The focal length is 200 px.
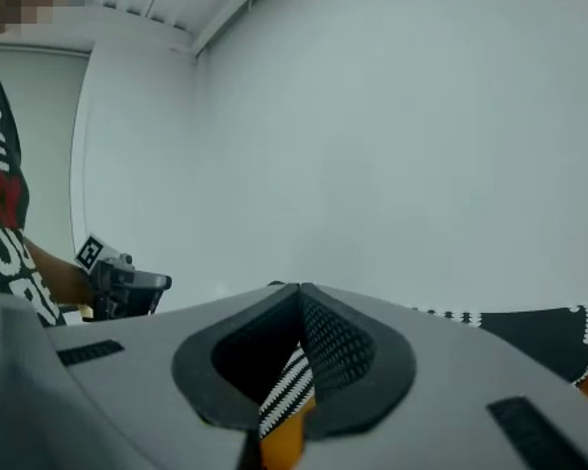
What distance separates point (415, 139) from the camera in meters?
0.576

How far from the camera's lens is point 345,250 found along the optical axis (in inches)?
32.85

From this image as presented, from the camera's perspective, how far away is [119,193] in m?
1.111

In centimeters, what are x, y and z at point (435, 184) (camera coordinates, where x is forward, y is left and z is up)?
(57.2, -48.2, 15.6)

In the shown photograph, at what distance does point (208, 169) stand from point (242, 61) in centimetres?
82.5

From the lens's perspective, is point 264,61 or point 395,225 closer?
point 395,225

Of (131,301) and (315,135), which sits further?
(315,135)

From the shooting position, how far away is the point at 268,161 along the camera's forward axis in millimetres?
1004

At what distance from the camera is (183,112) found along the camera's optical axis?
133.5 cm

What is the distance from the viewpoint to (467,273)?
554 millimetres

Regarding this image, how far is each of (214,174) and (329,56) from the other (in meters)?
1.065

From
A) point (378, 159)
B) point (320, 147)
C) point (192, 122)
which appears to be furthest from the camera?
point (192, 122)

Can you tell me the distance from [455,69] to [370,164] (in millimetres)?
479

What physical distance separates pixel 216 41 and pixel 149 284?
1969mm

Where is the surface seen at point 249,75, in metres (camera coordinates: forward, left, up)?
(1.000, 0.304, 0.993)

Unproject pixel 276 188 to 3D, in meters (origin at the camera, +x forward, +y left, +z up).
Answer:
(0.999, 0.090, 0.238)

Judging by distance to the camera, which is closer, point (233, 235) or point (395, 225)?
point (395, 225)

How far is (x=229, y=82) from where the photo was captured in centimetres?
112.6

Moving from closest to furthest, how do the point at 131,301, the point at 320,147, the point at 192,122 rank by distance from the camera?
the point at 131,301 → the point at 320,147 → the point at 192,122

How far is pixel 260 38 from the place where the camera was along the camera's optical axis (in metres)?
0.890

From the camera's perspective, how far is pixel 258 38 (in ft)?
2.961

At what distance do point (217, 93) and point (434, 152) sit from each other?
1499 millimetres

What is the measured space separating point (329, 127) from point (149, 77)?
1549mm
